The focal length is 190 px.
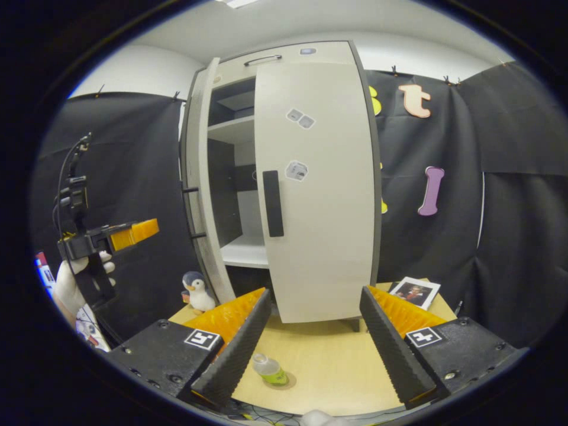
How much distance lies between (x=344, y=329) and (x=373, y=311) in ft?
1.998

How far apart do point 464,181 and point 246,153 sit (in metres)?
1.156

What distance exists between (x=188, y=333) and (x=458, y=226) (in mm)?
1239

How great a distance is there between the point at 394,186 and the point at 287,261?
2.463ft

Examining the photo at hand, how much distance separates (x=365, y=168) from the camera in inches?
14.39

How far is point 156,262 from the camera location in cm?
95.3

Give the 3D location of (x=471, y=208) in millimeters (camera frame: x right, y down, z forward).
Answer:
(1064, -40, 677)

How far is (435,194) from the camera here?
2.516ft

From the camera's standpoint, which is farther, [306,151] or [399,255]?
[399,255]

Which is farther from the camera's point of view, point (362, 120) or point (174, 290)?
point (174, 290)

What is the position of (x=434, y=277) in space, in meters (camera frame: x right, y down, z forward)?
(0.929, 0.466, 0.841)

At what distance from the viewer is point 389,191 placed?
2.807 feet

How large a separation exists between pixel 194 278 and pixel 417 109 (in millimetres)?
1444

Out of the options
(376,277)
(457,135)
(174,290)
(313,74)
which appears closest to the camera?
(313,74)

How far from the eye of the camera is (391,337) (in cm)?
6.5

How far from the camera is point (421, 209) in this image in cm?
81.2

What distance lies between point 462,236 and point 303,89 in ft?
3.860

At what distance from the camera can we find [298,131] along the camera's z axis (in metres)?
0.361

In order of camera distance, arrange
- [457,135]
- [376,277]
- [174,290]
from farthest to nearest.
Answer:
[174,290]
[457,135]
[376,277]

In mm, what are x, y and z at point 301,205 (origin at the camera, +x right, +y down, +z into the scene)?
(36, -18, 396)

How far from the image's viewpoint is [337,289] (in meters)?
0.433

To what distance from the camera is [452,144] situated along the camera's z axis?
663mm
